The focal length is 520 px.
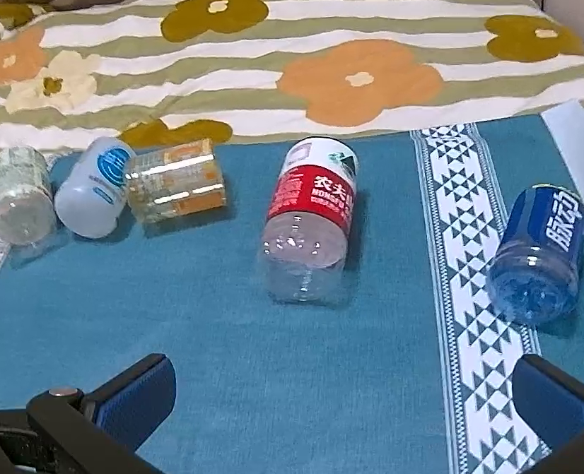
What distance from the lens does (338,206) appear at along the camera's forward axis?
14.78 inches

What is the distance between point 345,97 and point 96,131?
0.461 metres

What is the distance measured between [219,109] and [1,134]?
0.481 meters

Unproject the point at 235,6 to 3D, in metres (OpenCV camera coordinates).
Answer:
(-0.139, -0.532, 1.139)

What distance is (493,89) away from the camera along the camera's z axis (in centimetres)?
83.2

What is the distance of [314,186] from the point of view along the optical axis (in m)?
0.378

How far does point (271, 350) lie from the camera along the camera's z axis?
360mm

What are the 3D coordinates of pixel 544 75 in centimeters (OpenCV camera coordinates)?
(43.9, -28.5, 82.1)

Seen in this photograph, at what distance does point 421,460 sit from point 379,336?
0.309 ft

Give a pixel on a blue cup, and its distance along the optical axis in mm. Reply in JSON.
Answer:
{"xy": [541, 246], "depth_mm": 311}

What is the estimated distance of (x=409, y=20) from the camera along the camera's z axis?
3.419 ft

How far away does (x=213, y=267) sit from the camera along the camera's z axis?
1.371ft

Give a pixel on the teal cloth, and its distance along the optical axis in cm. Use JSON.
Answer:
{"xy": [205, 338], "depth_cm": 37.4}

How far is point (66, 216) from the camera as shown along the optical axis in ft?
1.432

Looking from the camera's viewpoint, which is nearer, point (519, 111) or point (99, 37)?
point (519, 111)

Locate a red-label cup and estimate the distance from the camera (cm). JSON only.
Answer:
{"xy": [311, 224], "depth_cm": 36.3}

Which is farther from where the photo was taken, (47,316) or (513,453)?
(47,316)

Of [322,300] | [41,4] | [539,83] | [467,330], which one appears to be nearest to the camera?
[467,330]

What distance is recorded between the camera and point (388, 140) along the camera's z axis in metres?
0.501

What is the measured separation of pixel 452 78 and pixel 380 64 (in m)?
0.137
